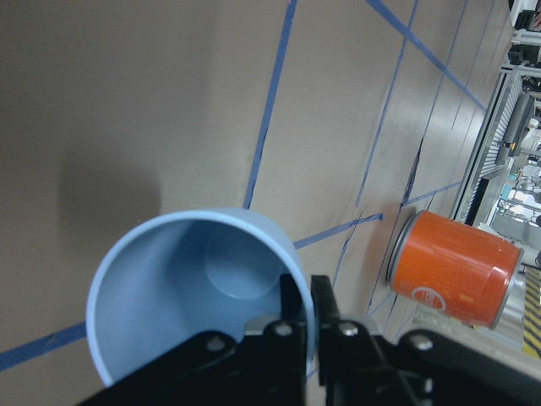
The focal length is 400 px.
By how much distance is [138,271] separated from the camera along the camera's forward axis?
0.557 feet

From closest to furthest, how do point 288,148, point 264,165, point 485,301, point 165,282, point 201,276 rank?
point 165,282, point 201,276, point 264,165, point 288,148, point 485,301

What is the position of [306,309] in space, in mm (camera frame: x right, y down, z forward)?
(10, 36, 132)

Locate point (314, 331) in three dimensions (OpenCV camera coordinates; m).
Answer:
(0.012, 0.042, 0.129)

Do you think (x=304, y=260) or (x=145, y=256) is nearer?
(x=145, y=256)

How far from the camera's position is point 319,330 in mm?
121

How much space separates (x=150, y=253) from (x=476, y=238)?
27.38 inches

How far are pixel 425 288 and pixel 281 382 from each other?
72.0cm

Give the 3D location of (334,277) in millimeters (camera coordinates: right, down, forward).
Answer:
(77, 104, 538)

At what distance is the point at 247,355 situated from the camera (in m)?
0.10

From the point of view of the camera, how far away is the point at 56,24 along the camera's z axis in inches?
5.97

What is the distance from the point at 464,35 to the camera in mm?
674

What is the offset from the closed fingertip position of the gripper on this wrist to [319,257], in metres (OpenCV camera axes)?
(0.038, 0.027, 0.305)

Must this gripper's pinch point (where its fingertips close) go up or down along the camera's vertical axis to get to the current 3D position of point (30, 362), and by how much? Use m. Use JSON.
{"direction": "down", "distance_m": 0.041}

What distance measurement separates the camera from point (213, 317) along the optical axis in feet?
0.71

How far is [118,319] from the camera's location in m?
0.16

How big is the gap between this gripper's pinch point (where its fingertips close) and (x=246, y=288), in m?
0.09

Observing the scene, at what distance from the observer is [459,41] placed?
25.98 inches

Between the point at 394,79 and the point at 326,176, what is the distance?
163 millimetres

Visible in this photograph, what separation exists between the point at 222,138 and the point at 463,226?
65.8 cm

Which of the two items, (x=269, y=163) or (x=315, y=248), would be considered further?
(x=315, y=248)

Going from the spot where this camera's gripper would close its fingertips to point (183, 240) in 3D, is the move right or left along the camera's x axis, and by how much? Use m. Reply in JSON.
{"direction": "left", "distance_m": 0.060}

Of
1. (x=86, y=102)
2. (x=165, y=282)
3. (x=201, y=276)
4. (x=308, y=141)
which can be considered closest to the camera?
(x=86, y=102)

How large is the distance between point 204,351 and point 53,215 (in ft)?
0.38

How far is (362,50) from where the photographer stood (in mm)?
375

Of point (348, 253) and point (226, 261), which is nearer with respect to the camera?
point (226, 261)

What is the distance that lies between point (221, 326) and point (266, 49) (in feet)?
0.57
